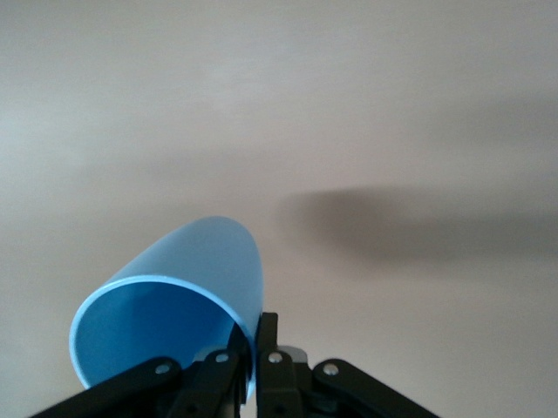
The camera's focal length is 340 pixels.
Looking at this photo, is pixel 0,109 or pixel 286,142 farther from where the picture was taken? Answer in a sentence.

Of pixel 0,109 and pixel 286,142, the more distant from the viewpoint is pixel 0,109.

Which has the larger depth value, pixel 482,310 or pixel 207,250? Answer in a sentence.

Of pixel 482,310 and pixel 207,250, the one with the larger depth is pixel 482,310.

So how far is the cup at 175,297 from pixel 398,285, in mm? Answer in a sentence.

Measured in 3D, the distance from the cup at 175,297 to pixel 398,285 is 191 millimetres.

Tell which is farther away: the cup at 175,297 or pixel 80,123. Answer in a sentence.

Seen from the camera, of the cup at 175,297 and pixel 80,123 the further one is pixel 80,123.

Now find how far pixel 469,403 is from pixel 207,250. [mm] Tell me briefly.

Pixel 207,250 and pixel 469,403 sit about 309 millimetres from each other.

